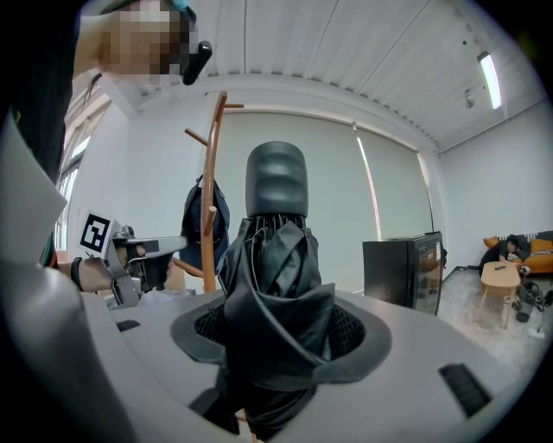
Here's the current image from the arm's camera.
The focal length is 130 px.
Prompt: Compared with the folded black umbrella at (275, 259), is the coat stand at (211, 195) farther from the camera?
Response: yes

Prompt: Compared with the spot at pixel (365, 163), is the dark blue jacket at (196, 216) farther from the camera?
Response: no

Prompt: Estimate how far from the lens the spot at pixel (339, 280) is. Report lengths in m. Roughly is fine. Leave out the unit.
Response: 1.19

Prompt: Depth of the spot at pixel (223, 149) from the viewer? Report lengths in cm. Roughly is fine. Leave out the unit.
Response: 118

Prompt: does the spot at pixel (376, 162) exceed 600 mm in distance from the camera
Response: yes

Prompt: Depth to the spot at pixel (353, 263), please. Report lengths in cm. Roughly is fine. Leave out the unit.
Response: 124

